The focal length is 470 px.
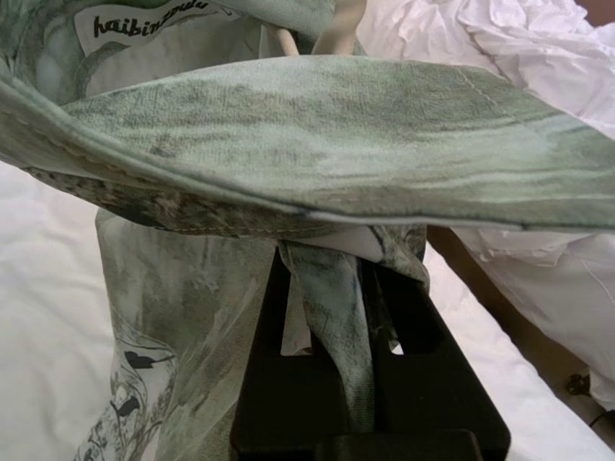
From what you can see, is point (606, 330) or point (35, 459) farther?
point (606, 330)

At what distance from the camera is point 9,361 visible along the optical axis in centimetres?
38.7

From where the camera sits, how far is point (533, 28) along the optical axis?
1175 millimetres

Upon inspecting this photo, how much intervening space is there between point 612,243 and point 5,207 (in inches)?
39.91

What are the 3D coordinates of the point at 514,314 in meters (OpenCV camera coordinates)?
(0.605, 0.246, 1.390)

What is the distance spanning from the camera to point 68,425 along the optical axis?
36.7 cm

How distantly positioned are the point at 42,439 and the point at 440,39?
1.13 meters

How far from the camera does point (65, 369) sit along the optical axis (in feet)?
1.30

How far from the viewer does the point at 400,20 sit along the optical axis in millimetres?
1172

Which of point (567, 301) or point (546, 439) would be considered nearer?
point (546, 439)

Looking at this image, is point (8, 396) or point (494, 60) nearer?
point (8, 396)

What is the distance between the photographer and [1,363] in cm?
38.4

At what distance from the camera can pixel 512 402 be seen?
518 millimetres

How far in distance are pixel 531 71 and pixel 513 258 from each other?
39.4 centimetres

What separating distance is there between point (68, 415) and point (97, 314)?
99 millimetres

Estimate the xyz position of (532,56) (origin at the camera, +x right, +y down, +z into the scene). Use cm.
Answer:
(47.0, -36.5, 99.7)

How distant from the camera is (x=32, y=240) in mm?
467

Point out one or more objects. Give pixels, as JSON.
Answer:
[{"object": "shirt", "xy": [295, 135]}]
